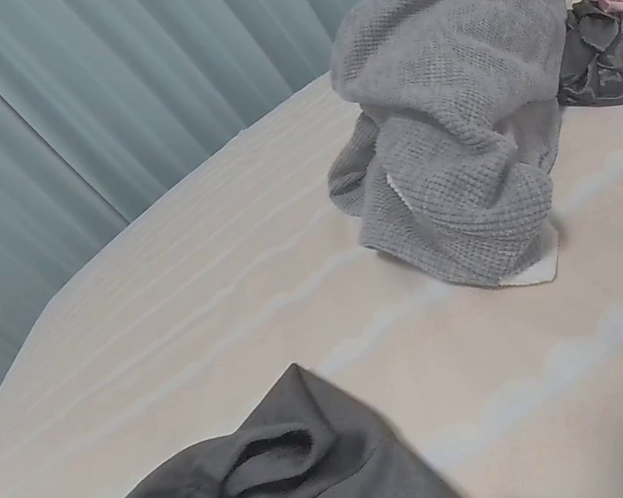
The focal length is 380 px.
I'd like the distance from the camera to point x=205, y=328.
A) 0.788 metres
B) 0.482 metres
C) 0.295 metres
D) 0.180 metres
C
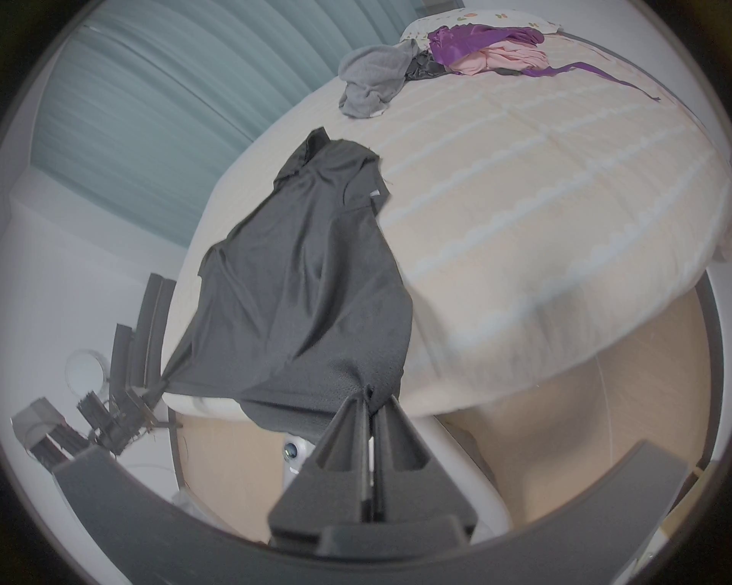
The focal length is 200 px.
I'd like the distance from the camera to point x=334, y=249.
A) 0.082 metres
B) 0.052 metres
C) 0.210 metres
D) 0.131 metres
C
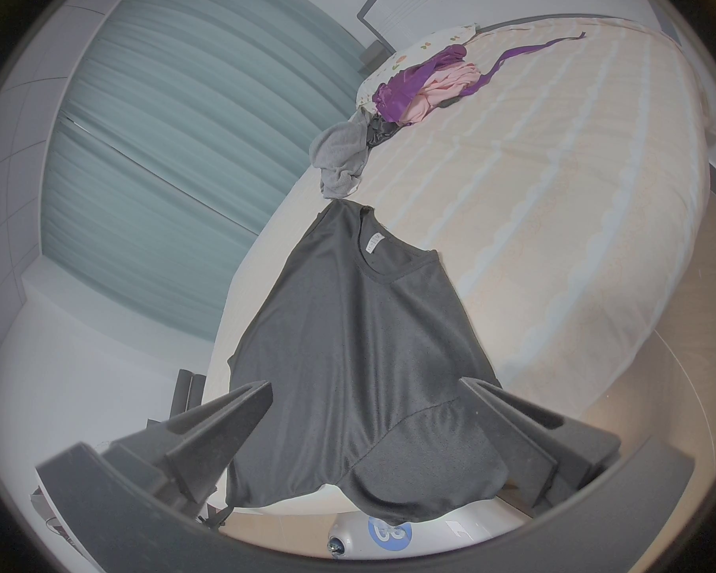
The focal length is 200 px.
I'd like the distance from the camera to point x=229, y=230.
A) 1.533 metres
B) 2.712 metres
A
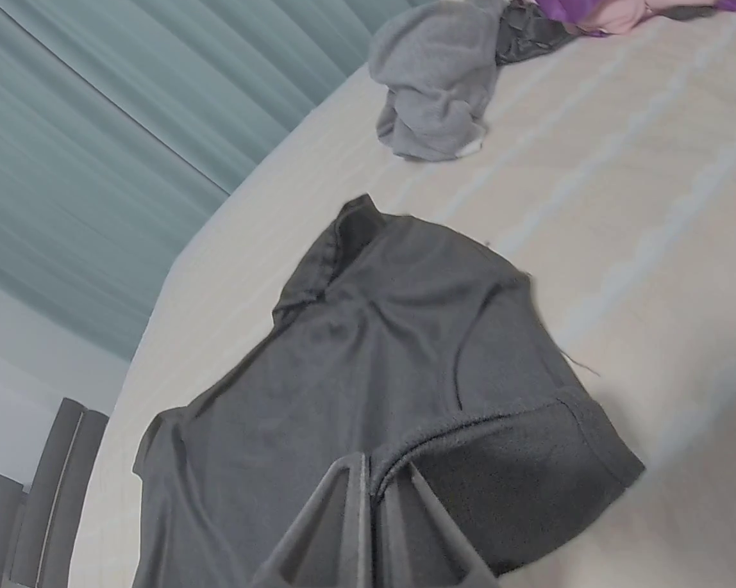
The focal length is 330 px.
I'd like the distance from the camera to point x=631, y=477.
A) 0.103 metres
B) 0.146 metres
A
